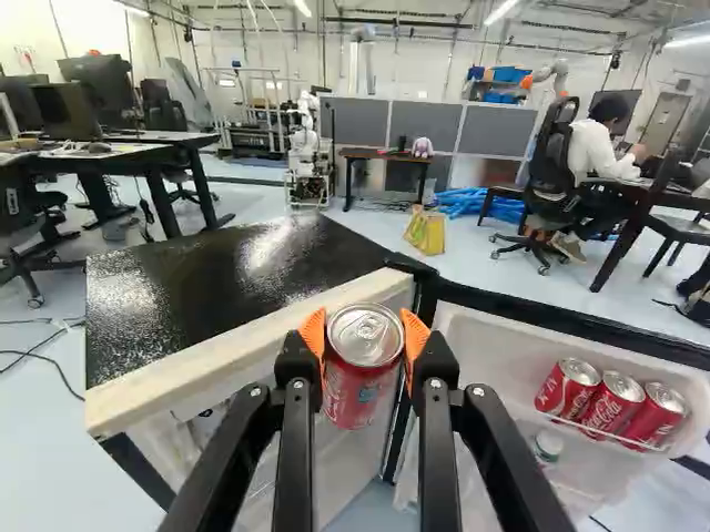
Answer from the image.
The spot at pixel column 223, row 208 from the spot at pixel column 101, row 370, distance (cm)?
319.1 cm

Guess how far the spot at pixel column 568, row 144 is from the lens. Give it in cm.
185.3 cm

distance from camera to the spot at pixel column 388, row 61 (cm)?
635.0 cm

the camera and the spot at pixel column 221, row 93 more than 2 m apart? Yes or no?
yes

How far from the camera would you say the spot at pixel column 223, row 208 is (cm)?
304.0 cm

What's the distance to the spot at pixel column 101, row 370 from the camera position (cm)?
28.5 cm

